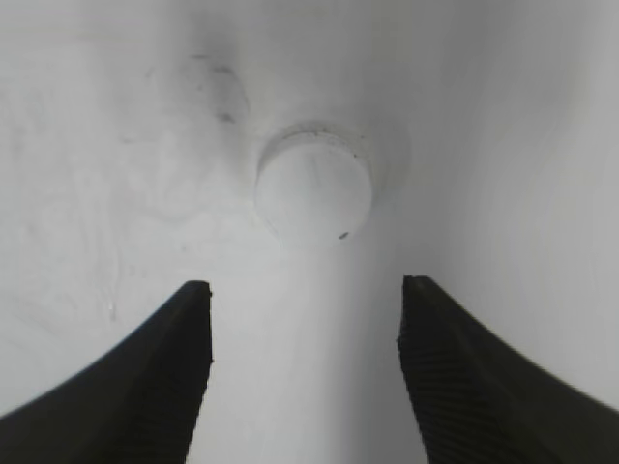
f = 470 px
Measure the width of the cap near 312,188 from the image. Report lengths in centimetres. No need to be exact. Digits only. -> 4
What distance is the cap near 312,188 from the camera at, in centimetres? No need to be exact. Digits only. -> 16
